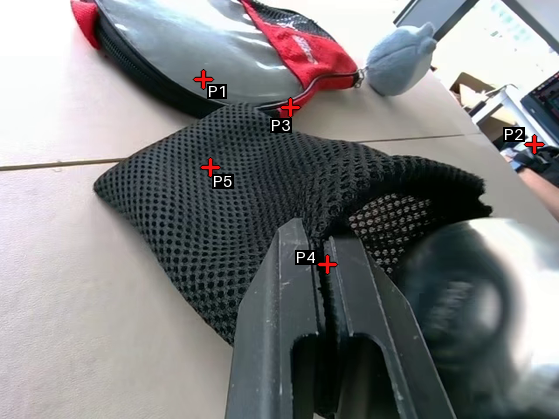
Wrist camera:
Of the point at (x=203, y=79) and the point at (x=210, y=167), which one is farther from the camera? The point at (x=203, y=79)
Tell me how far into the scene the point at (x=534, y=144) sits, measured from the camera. 92.8 cm
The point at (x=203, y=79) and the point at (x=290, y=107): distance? 7.0 cm
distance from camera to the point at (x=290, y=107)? 25.6 cm
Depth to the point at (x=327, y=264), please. 7.0 cm
